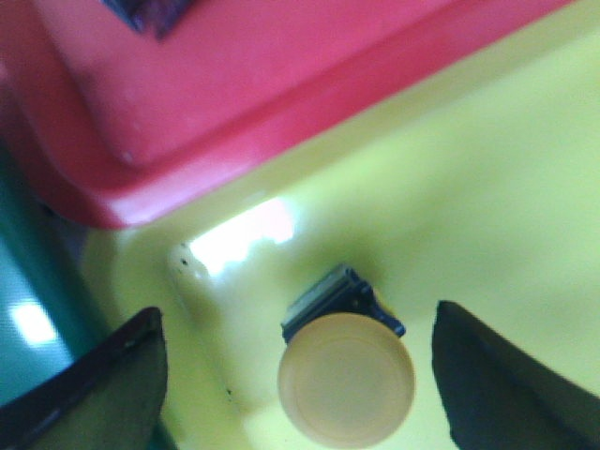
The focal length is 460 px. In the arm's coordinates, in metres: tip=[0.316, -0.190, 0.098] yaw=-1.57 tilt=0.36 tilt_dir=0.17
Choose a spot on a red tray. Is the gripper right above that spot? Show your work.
Red tray: pixel (188, 84)
Where the gripper would land: (311, 327)
Gap right in the image ≈ -0.054 m
Gap up in the image ≈ 0.089 m
Image right, in the arm's axes = (cos(yaw), sin(yaw)) = (cos(-1.57), sin(-1.57)) = (0.001, -1.000)
Image up, in the arm's axes = (-sin(yaw), cos(yaw)) = (1.000, 0.001)
Move = gap right * image right + gap up * image up = -0.054 * (0.001, -1.000) + 0.089 * (1.000, 0.001) = (0.089, 0.054) m
New position = tip + move = (0.316, -0.190) + (0.089, 0.054) = (0.405, -0.136) m
Distance to move = sqrt(0.089^2 + 0.054^2) = 0.104 m
Lined up (within 0.02 m)? 0.104 >= 0.02, so no
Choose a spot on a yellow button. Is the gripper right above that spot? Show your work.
Yellow button: pixel (346, 380)
Where the gripper would land: (311, 327)
Gap right in the image ≈ 0.009 m
Gap up in the image ≈ -0.014 m
Image right, in the arm's axes = (cos(yaw), sin(yaw)) = (cos(-1.57), sin(-1.57)) = (0.001, -1.000)
Image up, in the arm's axes = (-sin(yaw), cos(yaw)) = (1.000, 0.001)
Move = gap right * image right + gap up * image up = 0.009 * (0.001, -1.000) + (-0.014) * (1.000, 0.001) = (-0.014, -0.009) m
New position = tip + move = (0.316, -0.190) + (-0.014, -0.009) = (0.302, -0.199) m
Distance to move = sqrt((-0.014)^2 + (-0.009)^2) = 0.017 m
Lined up (within 0.02 m)? 0.017 < 0.02, so yes
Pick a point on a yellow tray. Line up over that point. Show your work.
Yellow tray: pixel (487, 187)
Where the gripper would land: (311, 327)
Gap right in the image ≈ 0.073 m
Gap up in the image ≈ 0.041 m
Image right, in the arm's axes = (cos(yaw), sin(yaw)) = (cos(-1.57), sin(-1.57)) = (0.001, -1.000)
Image up, in the arm's axes = (-sin(yaw), cos(yaw)) = (1.000, 0.001)
Move = gap right * image right + gap up * image up = 0.073 * (0.001, -1.000) + 0.041 * (1.000, 0.001) = (0.041, -0.073) m
New position = tip + move = (0.316, -0.190) + (0.041, -0.073) = (0.357, -0.263) m
Distance to move = sqrt(0.041^2 + (-0.073)^2) = 0.084 m
Lined up before the move (within 0.02 m)? 0.084 >= 0.02, so no
